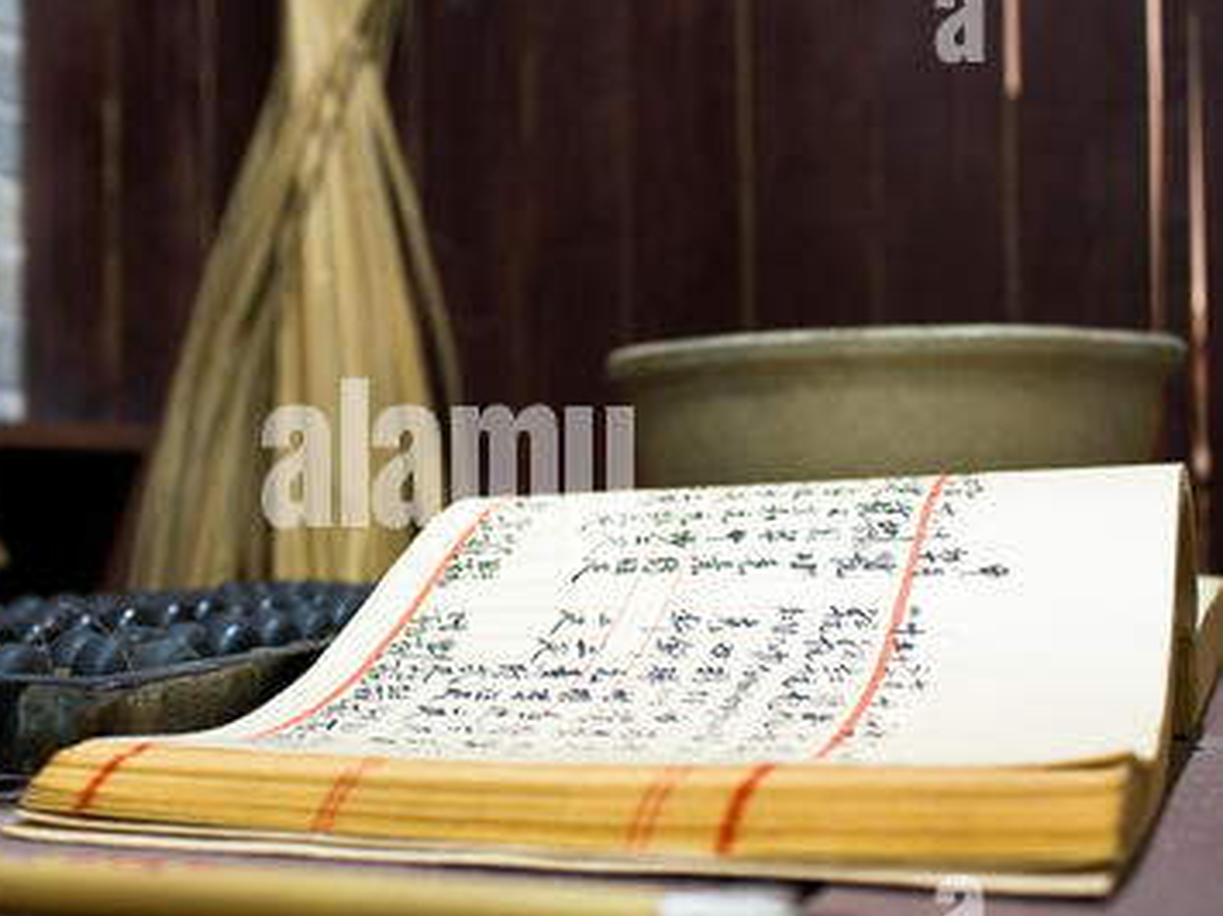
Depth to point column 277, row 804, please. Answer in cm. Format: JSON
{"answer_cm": 50.8}
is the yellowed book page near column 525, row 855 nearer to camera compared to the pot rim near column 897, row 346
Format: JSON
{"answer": true}
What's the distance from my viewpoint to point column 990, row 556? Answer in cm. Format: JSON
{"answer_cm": 61.2}
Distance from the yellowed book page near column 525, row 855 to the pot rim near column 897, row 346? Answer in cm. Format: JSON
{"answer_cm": 40.6}
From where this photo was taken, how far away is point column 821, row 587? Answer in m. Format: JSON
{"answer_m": 0.619}
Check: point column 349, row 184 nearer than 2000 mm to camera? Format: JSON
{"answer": true}
